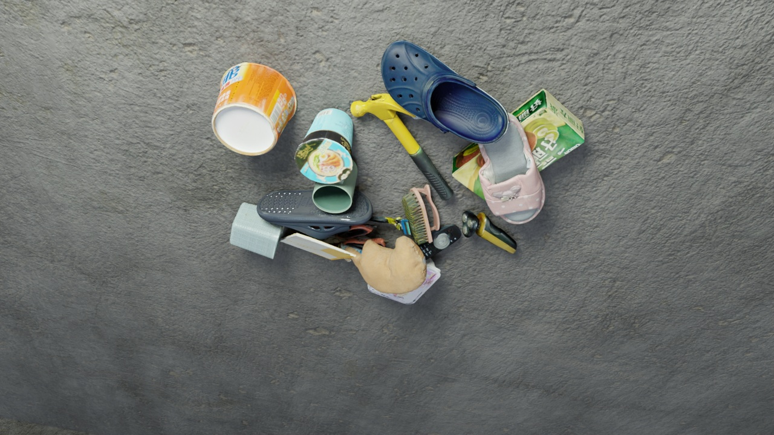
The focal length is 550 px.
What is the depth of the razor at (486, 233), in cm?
127.6
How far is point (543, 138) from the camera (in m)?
1.045
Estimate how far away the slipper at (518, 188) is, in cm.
104.9
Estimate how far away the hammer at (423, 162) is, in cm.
111.1
